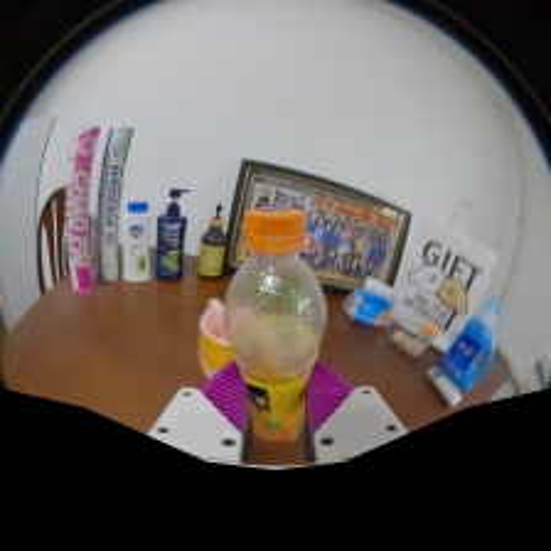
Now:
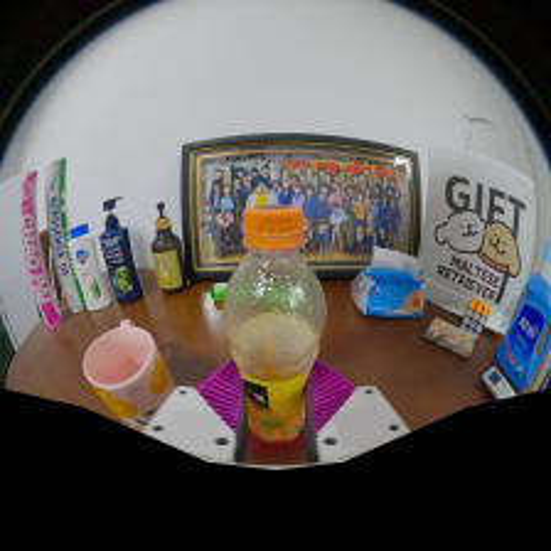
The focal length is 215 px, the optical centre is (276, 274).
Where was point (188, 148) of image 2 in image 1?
[246, 164]
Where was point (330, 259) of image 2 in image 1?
[331, 277]
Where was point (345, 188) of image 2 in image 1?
[353, 228]
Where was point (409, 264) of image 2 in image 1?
[387, 292]
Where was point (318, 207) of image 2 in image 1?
[332, 239]
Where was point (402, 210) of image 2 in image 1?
[388, 252]
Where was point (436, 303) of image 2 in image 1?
[399, 321]
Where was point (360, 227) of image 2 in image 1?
[356, 258]
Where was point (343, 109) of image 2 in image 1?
[368, 164]
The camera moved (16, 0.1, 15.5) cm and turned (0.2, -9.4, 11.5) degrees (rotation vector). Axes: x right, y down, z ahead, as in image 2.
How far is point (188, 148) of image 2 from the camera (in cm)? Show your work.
In image 1: (246, 164)
Lens distortion: too large to triangulate
Depth ≈ 42.6 cm
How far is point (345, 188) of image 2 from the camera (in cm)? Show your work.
In image 1: (353, 228)
Lens distortion: too large to triangulate
Depth ≈ 47.6 cm
